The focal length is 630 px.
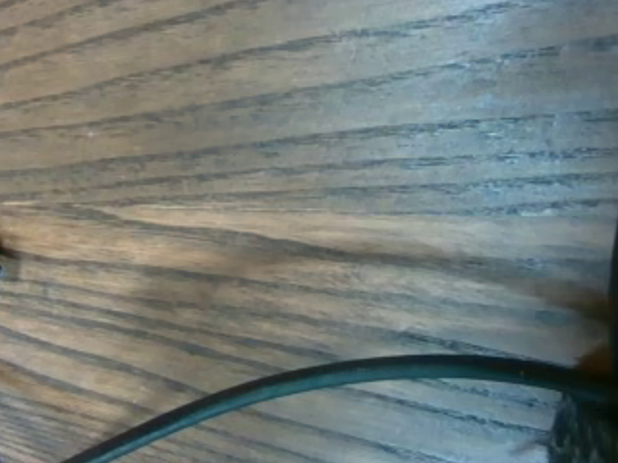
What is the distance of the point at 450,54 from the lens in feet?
0.316

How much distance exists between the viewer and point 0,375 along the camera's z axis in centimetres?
16.2

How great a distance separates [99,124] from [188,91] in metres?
0.024

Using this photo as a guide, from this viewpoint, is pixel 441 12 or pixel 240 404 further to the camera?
pixel 240 404

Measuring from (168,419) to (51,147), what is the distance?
6.6 cm

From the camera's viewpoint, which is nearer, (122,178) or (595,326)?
(595,326)

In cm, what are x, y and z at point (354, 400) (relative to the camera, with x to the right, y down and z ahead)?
(0.8, 3.1, 11.8)

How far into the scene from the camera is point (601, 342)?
9.8 centimetres

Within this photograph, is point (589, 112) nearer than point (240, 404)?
Yes

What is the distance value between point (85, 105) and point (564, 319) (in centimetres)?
10.0

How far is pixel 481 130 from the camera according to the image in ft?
0.319

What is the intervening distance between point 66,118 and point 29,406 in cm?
7.8

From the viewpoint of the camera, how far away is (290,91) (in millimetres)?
109

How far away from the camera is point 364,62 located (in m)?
0.102

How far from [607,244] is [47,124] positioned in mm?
113

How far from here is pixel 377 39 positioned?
0.330 ft

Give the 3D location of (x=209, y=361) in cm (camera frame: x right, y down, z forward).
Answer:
(-2.1, 2.7, 13.0)

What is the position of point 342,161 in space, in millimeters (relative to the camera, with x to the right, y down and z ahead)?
(6, -12, 108)

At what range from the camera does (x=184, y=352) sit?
0.435 feet

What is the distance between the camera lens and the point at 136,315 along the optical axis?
136 millimetres
